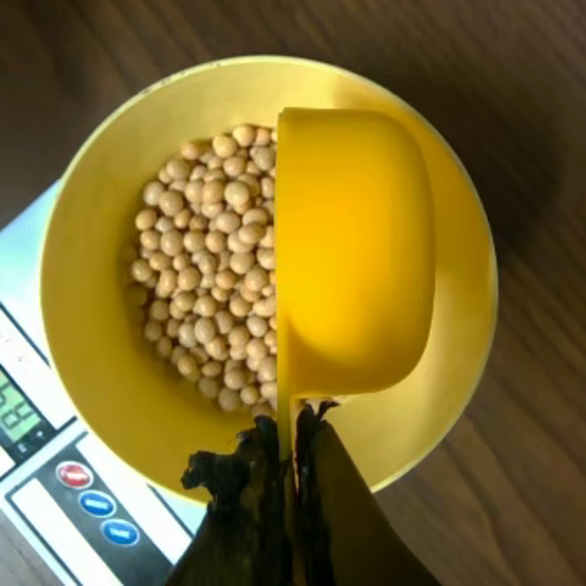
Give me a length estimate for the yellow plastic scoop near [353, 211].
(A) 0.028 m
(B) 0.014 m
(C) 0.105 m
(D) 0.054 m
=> (D) 0.054 m
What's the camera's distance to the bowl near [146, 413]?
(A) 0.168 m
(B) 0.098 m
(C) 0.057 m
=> (A) 0.168 m
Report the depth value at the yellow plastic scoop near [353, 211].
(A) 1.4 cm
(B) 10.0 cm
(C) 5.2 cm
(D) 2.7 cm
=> (B) 10.0 cm
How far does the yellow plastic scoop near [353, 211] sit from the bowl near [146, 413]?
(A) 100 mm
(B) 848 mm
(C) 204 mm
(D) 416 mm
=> (A) 100 mm
